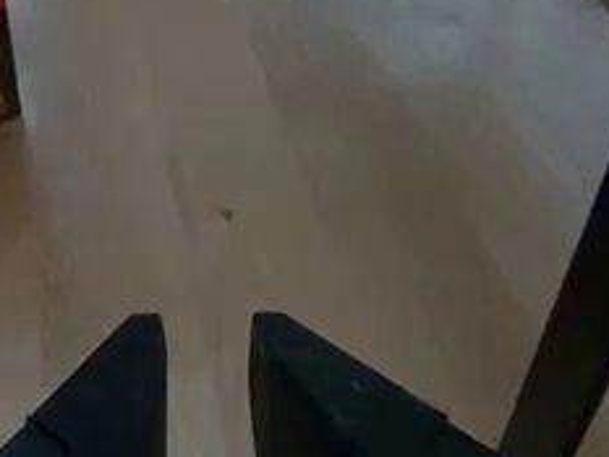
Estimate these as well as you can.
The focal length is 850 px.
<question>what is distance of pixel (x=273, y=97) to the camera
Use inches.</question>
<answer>13 in.</answer>
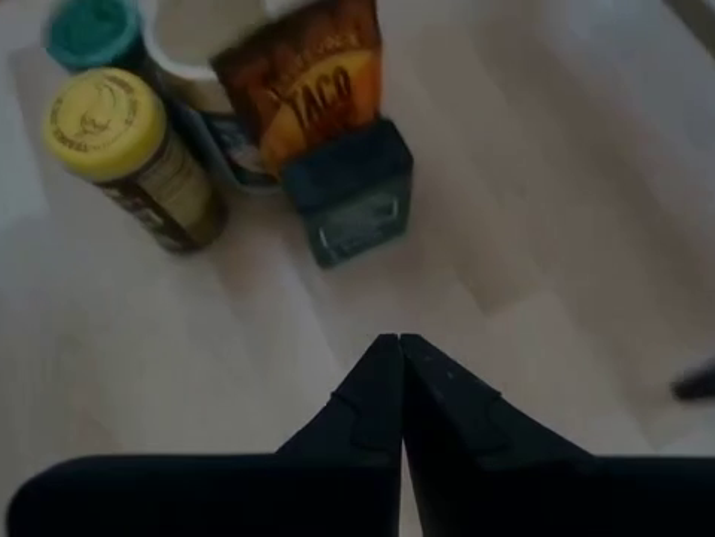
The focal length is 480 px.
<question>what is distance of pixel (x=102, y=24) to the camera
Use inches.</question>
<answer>9 in.</answer>
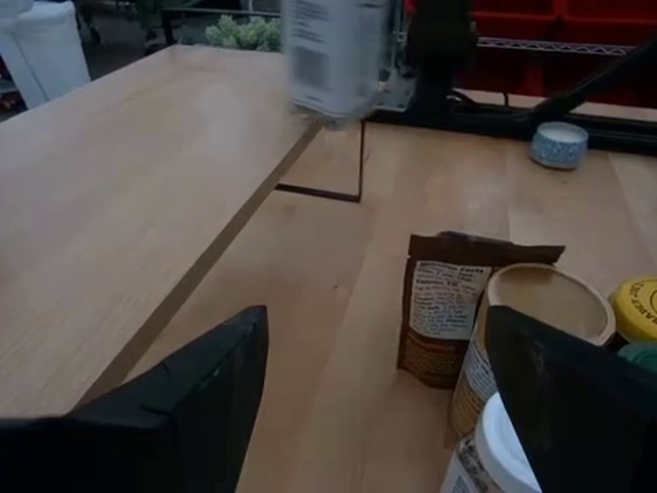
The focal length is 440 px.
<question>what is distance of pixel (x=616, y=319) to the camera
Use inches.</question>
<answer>8 in.</answer>
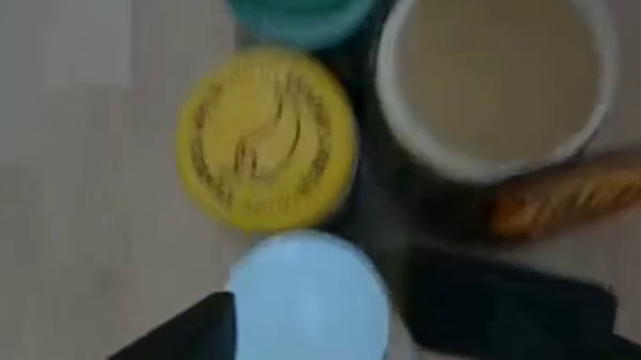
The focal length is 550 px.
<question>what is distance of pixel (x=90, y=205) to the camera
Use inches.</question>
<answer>10 in.</answer>
